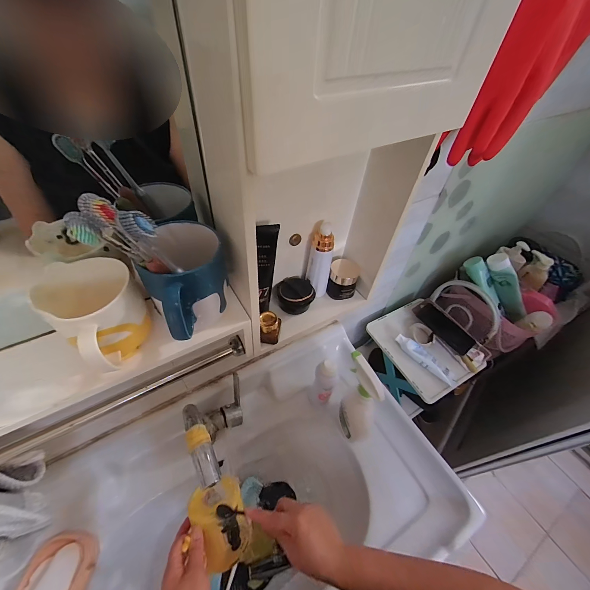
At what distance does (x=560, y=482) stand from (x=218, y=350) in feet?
5.954

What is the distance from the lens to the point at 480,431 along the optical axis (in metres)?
1.184

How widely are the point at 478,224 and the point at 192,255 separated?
0.830m

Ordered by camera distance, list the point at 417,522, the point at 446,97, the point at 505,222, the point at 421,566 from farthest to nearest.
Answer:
the point at 505,222
the point at 417,522
the point at 421,566
the point at 446,97

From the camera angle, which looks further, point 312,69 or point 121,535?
point 121,535

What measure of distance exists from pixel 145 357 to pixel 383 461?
1.823ft

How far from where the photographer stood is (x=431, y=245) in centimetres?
74.3

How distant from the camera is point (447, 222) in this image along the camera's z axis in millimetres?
692

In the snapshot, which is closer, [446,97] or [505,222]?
[446,97]

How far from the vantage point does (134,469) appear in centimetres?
55.4

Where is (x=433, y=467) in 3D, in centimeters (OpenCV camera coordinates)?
(28.4, 35.5, 56.3)

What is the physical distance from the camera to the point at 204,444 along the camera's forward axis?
15.20 inches

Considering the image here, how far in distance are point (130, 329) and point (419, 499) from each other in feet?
2.071

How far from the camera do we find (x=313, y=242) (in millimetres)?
425

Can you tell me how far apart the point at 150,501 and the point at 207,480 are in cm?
31.4

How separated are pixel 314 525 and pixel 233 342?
279 millimetres

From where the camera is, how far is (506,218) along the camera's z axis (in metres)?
1.039

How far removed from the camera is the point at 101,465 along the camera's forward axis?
51.8cm

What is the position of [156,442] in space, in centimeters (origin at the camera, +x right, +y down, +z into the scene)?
(-29.9, 31.8, 59.2)

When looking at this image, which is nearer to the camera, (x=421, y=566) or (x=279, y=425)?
(x=421, y=566)

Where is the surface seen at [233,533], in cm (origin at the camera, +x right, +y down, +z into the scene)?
(-9.6, 37.3, 42.8)

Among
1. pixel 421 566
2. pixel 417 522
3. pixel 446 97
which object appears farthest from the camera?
pixel 417 522

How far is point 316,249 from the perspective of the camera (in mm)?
431
